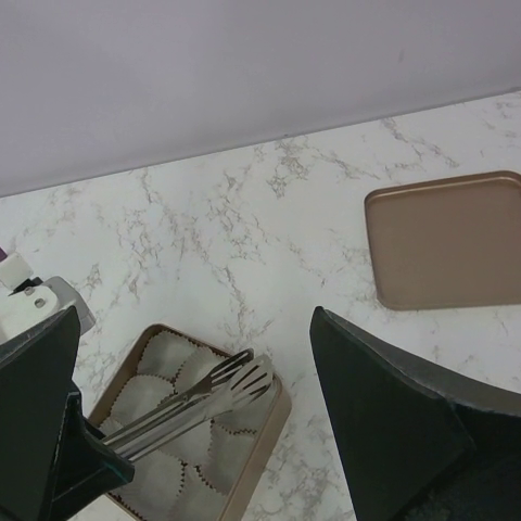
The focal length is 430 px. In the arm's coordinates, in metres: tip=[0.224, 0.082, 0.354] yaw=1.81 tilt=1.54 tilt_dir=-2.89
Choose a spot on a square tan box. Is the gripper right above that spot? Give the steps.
Square tan box: pixel (239, 496)
Going straight down, the gripper lands at: (321, 494)
Gap right in the picture: about -0.072 m
Gap up in the picture: about -0.002 m
Picture right, in the arm's axes = (cos(yaw), sin(yaw)) = (cos(1.81), sin(1.81)) = (-0.237, 0.972)
Picture up, in the arm's axes = (-sin(yaw), cos(yaw)) = (-0.972, -0.237)
Move = gap right * picture right + gap up * picture up = -0.072 * (-0.237, 0.972) + (-0.002) * (-0.972, -0.237) = (0.019, -0.070) m
Goal = tip + move = (0.224, 0.082) + (0.019, -0.070) = (0.243, 0.012) m
Distance to move = sqrt(0.019^2 + (-0.070)^2) = 0.073 m
Lined up (within 0.02 m)? 0.073 >= 0.02, so no
